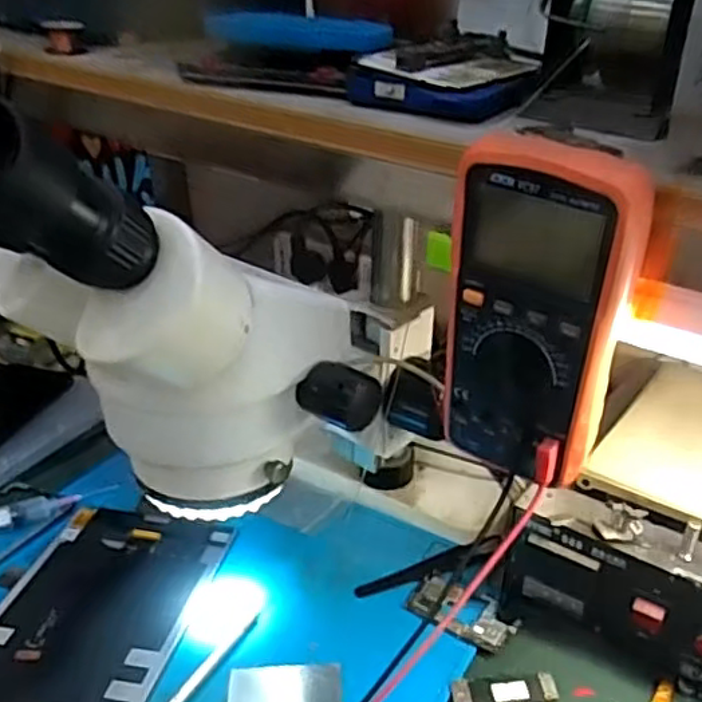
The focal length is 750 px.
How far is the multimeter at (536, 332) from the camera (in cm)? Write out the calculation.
Edges: (568, 143), (493, 466)
True size ≈ 16.9 cm
Size in the image = √((568 - 493)² + (466 - 143)²) = 332 px
Distance from the camera = focal length × true size / size in the image = 750 × 16.9 / 332 = 38.2 cm
